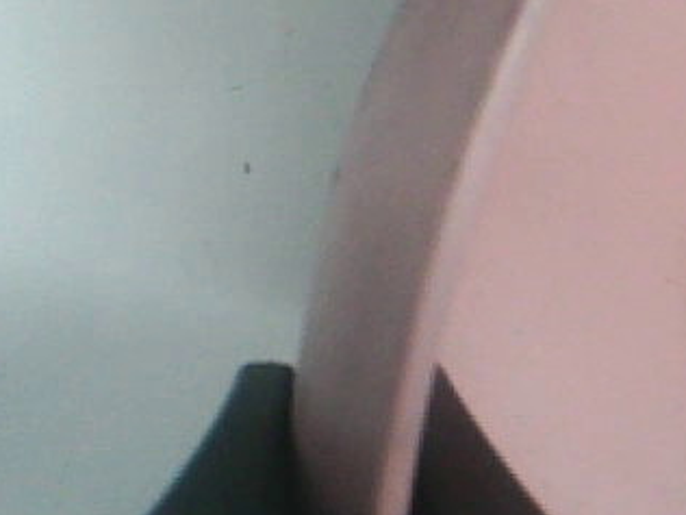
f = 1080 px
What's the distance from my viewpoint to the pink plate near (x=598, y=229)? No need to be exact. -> 5 inches
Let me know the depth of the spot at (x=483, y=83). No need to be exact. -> 3 inches
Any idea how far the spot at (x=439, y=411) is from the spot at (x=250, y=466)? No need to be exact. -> 1 inch
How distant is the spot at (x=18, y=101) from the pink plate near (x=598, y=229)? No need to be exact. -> 5 inches
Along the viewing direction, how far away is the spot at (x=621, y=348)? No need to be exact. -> 6 inches
